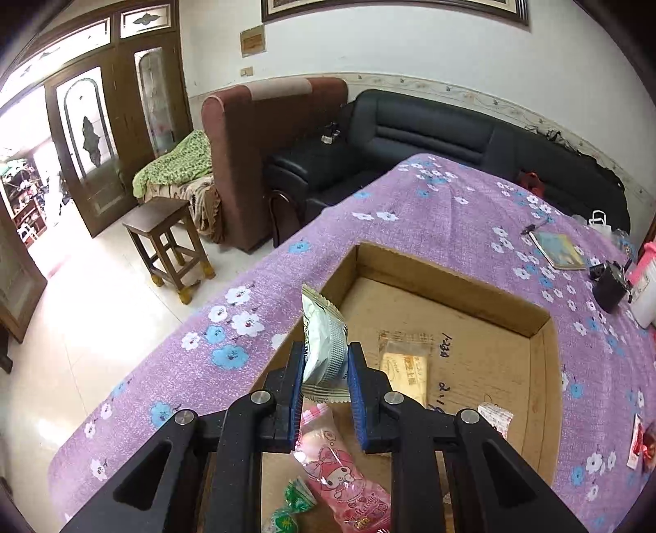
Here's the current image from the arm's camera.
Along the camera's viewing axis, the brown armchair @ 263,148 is 1.07 m out.
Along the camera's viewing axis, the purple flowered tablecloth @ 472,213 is 0.34 m out.
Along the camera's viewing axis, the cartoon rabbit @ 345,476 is 0.11 m out.
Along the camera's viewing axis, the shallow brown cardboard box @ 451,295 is 0.20 m out.
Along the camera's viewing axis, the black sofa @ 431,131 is 1.06 m out.
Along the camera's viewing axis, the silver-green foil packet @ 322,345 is 0.11 m out.
